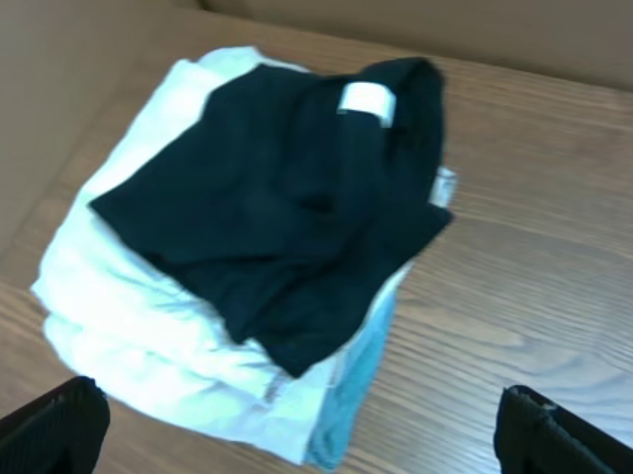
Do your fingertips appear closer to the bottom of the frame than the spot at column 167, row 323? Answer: Yes.
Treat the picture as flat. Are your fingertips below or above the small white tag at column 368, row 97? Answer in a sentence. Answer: In the picture, the fingertips are below the small white tag at column 368, row 97.
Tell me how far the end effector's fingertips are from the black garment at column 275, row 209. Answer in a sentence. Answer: Distance is 17.5 centimetres.
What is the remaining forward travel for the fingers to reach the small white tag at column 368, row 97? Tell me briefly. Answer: 24.3 centimetres from the fingertips.
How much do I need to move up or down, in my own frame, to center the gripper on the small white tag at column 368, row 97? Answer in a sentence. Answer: The small white tag at column 368, row 97 is 1.3 centimetres up.
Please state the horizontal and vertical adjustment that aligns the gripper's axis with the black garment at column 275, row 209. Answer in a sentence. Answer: The gripper should go 1.4 centimetres left and 3.3 centimetres down.
